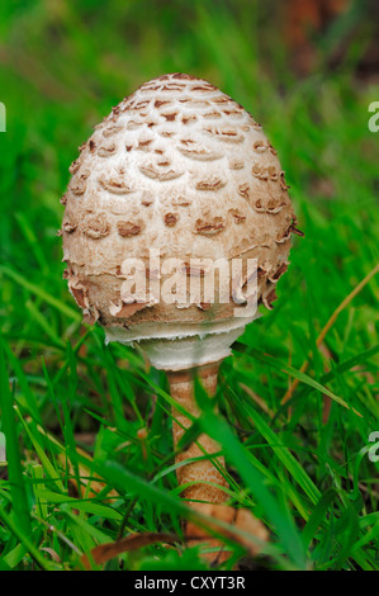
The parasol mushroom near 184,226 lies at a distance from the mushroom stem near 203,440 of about 3.1 inches.
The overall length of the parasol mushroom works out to 5.2 inches.
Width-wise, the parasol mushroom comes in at 2.6 inches.
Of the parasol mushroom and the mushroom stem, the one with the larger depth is the mushroom stem.
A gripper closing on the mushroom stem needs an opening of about 0.5 inches.
